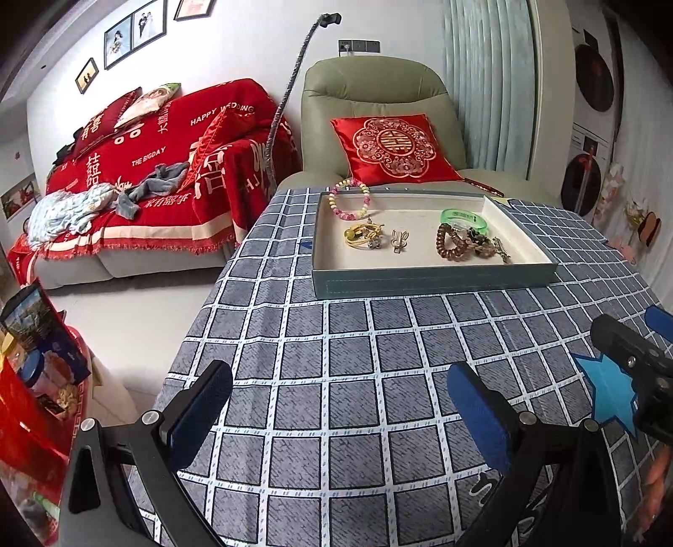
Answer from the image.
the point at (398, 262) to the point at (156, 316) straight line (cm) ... 120.3
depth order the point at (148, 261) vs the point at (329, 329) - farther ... point at (148, 261)
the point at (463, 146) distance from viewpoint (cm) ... 104.1
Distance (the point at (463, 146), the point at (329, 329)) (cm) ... 125.9
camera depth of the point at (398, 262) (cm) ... 29.1
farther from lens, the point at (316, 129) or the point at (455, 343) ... point at (316, 129)
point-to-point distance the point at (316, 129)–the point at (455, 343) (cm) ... 107.9
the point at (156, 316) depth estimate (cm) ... 101.5
